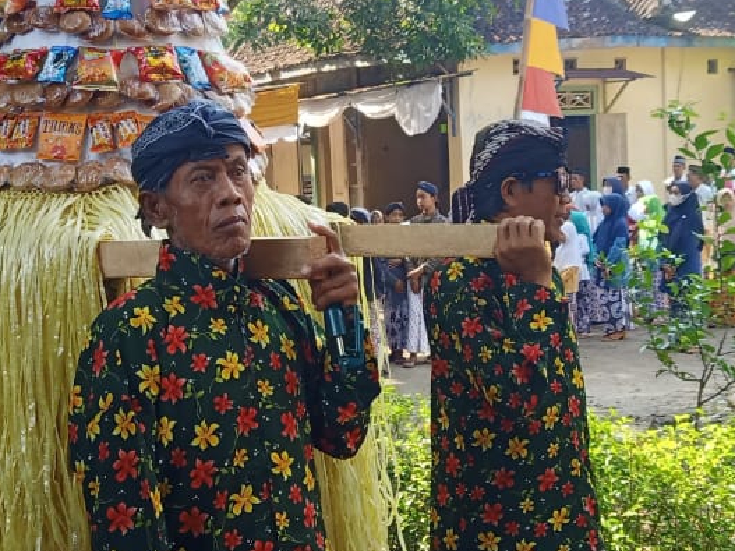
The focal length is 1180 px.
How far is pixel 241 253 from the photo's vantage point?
82.9 inches

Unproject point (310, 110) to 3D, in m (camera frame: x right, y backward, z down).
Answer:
(-0.81, -16.39, -2.28)

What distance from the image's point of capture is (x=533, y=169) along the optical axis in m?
2.63

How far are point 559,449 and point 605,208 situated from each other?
10.3 meters

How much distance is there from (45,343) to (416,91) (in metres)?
12.4

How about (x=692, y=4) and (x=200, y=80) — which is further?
(x=692, y=4)

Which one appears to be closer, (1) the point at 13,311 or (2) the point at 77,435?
(2) the point at 77,435

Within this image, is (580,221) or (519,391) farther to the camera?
(580,221)

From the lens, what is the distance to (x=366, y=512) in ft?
9.20

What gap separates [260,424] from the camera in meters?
2.03

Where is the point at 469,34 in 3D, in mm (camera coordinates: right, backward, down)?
(1003, -11889, -2402)

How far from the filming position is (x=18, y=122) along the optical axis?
282cm

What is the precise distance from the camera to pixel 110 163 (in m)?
2.75

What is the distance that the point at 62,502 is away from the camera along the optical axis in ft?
8.06

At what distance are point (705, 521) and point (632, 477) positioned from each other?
0.82 ft

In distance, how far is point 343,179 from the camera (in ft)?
58.0

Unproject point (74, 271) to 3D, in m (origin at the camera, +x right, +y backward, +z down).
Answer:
(-0.62, -2.47, -0.01)

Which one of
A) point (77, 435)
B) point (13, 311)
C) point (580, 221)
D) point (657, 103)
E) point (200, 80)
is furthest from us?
point (657, 103)

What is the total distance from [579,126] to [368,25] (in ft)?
21.5

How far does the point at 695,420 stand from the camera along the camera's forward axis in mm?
4461

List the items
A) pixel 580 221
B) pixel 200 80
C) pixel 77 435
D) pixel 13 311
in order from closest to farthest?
pixel 77 435
pixel 13 311
pixel 200 80
pixel 580 221

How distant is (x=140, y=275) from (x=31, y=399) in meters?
0.37

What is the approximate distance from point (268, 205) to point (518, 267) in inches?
26.9
